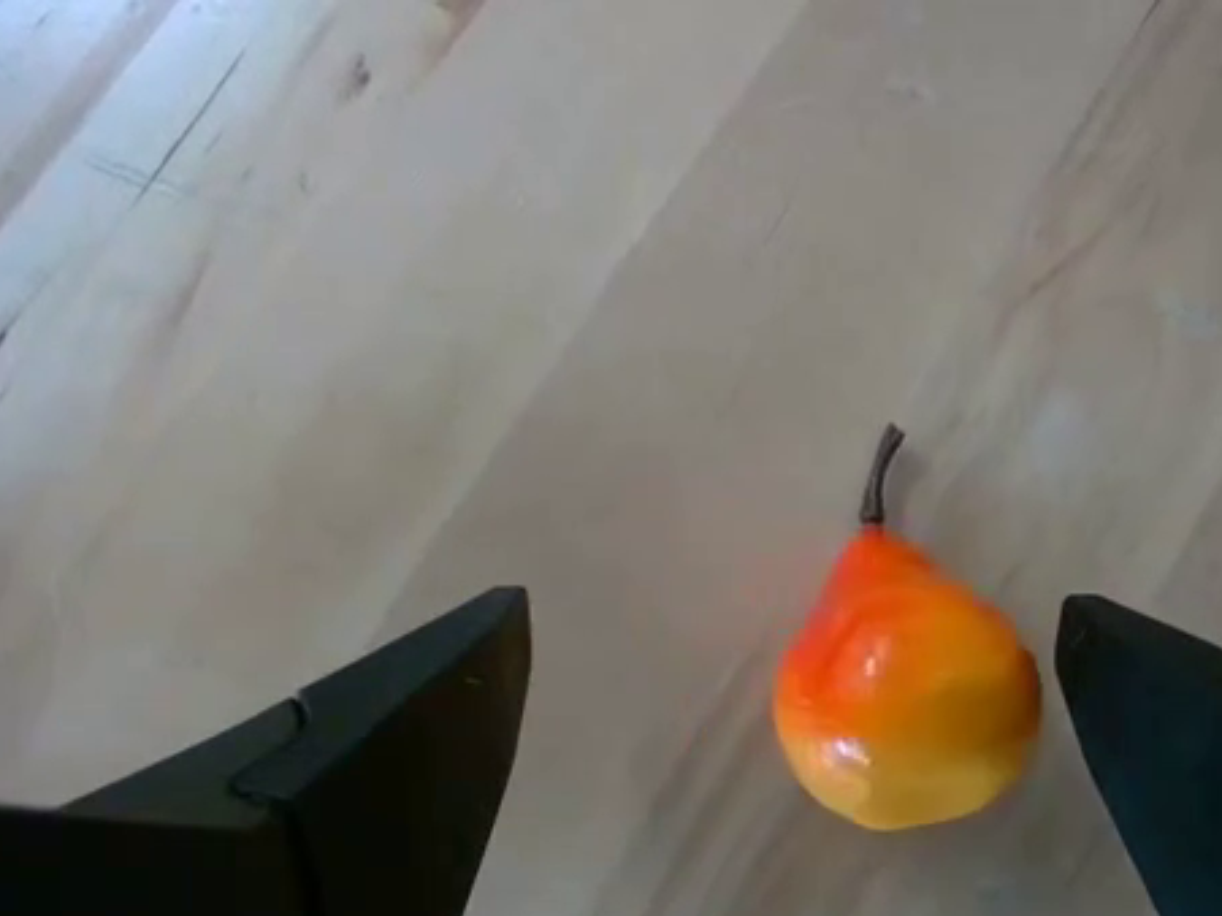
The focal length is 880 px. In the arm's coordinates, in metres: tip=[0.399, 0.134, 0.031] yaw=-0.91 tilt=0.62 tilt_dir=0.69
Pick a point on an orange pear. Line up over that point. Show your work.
Orange pear: pixel (906, 687)
Going straight down, the gripper lands at: (799, 647)
Offset right in the picture: about 0.010 m
Offset up in the picture: about -0.005 m
Picture right, in the arm's axes = (cos(yaw), sin(yaw)) = (cos(-0.91), sin(-0.91)) = (0.614, -0.790)
Picture up, in the arm's axes = (-sin(yaw), cos(yaw)) = (0.790, 0.614)
Move = offset right * picture right + offset up * picture up = 0.010 * (0.614, -0.790) + (-0.005) * (0.790, 0.614) = (0.002, -0.011) m
Goal = tip + move = (0.399, 0.134) + (0.002, -0.011) = (0.401, 0.123) m
Distance to move = sqrt(0.002^2 + (-0.011)^2) = 0.011 m
Lined up to begin with (within 0.02 m)? 0.011 < 0.02, so yes
